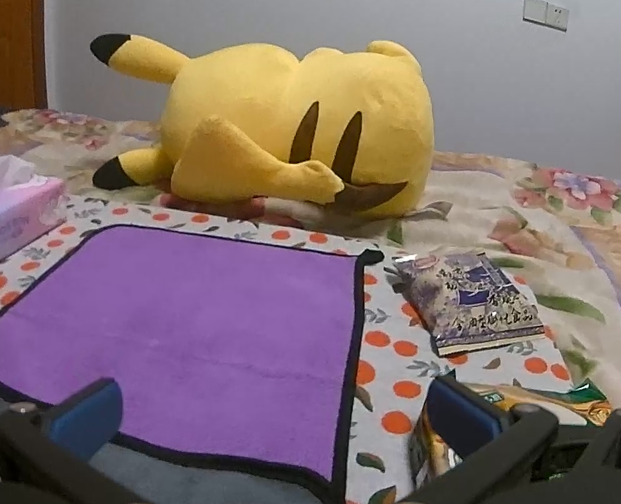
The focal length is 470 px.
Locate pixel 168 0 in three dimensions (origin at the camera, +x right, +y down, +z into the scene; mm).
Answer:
(-524, -970, 1527)

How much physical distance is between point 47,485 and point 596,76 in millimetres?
1824

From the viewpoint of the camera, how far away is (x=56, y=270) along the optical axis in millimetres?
395

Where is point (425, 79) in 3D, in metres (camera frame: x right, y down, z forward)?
(0.409, -0.605, 1.514)

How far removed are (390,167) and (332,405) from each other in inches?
13.86

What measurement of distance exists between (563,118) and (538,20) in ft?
1.196

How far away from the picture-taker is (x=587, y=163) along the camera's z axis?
150.3cm

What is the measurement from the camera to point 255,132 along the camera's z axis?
0.573m

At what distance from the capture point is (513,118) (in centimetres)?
150.5

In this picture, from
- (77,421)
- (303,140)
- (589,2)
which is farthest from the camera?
(589,2)

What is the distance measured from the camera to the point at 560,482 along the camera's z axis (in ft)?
0.190

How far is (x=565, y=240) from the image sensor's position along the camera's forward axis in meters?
0.640

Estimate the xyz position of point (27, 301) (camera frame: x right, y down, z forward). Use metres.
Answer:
(-0.245, 0.041, 0.347)

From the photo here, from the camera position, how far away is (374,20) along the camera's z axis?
4.780ft

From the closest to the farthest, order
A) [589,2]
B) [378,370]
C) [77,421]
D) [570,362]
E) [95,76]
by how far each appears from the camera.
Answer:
[77,421] < [378,370] < [570,362] < [589,2] < [95,76]

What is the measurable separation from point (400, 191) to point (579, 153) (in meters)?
1.312

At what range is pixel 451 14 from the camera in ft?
4.573

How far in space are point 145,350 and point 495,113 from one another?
5.041 ft

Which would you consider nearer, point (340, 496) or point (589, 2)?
point (340, 496)

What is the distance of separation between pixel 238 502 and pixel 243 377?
11.3cm

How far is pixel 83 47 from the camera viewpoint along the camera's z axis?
1656mm

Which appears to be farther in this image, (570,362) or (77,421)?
(570,362)

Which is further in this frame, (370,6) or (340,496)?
(370,6)
